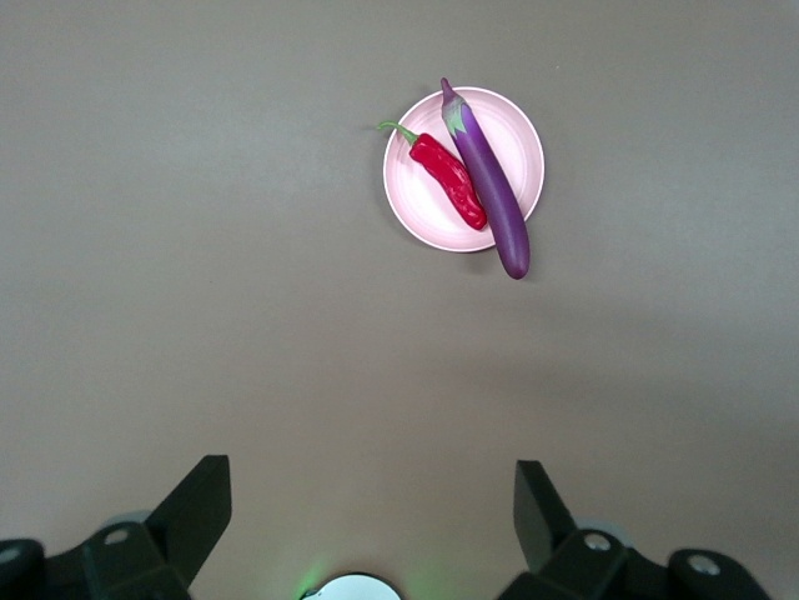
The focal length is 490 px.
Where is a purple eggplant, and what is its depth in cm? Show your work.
Pixel: (495, 193)
Opposite edges: (449, 83), (526, 273)
Span in pixels = sqrt((526 - 449)^2 + (273 - 83)^2) = 205 px
Real span ≈ 24.5 cm
Depth = focal length * real span / span in pixels = 490 * 24.5 / 205 = 58.6 cm
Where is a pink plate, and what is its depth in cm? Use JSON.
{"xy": [417, 199], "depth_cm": 62.5}
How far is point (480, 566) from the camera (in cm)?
71.7
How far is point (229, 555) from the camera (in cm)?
73.2
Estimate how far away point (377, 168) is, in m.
0.628
